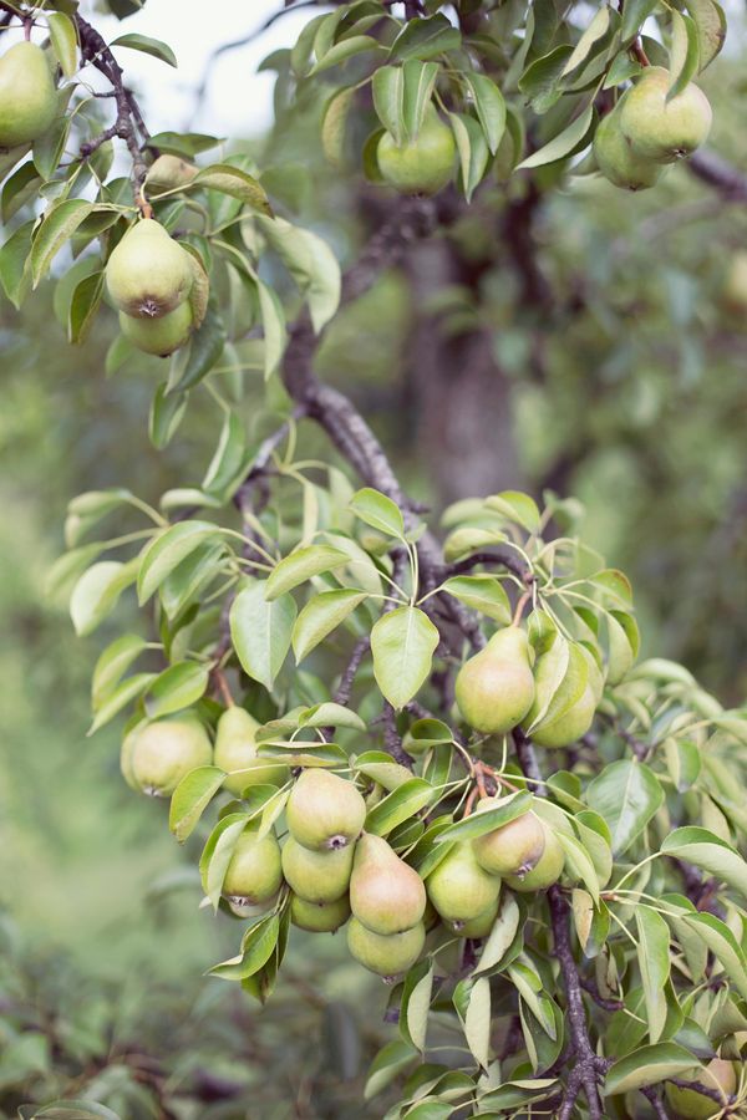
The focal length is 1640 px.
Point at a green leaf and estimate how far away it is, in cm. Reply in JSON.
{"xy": [653, 965], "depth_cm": 109.6}
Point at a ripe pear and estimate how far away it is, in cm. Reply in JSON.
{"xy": [497, 683], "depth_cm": 111.6}
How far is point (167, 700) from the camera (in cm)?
123.7
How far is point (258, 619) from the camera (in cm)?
118.8
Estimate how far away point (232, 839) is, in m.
1.104
